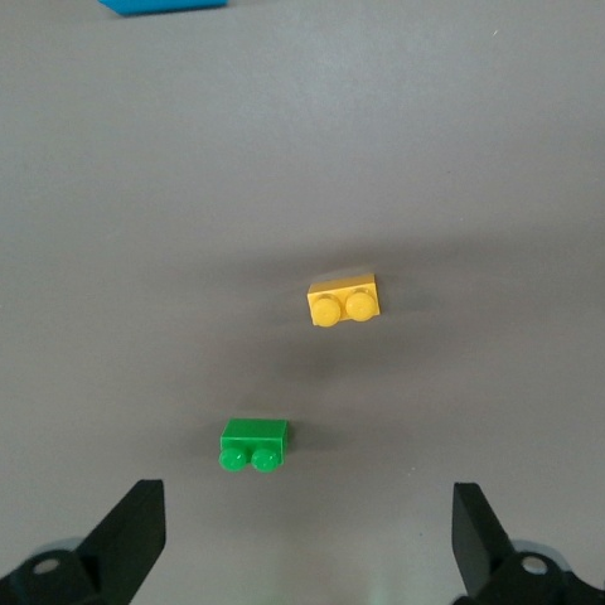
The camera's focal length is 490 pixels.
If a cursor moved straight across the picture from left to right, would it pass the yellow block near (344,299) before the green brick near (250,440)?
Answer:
No
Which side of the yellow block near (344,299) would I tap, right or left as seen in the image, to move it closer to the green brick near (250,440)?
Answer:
Right
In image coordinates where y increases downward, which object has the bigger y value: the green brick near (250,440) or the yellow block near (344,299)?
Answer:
The green brick
